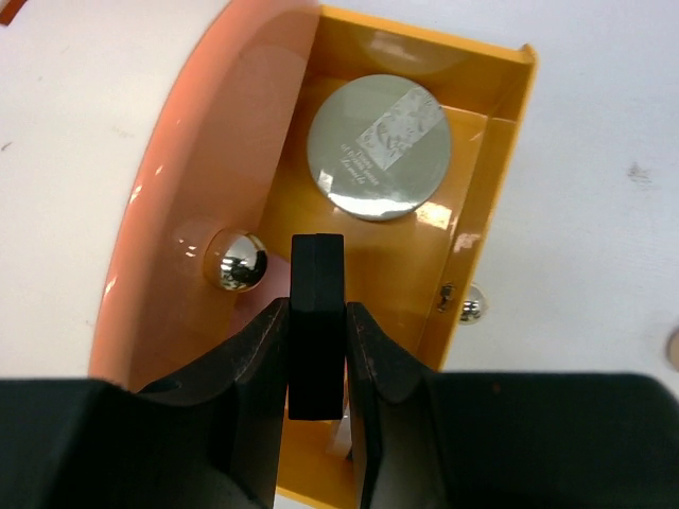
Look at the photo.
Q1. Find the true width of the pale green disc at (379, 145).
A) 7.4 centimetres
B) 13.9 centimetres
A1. A

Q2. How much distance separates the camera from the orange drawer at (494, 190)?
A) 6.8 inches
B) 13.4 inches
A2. A

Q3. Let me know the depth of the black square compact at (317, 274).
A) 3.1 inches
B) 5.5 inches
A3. B

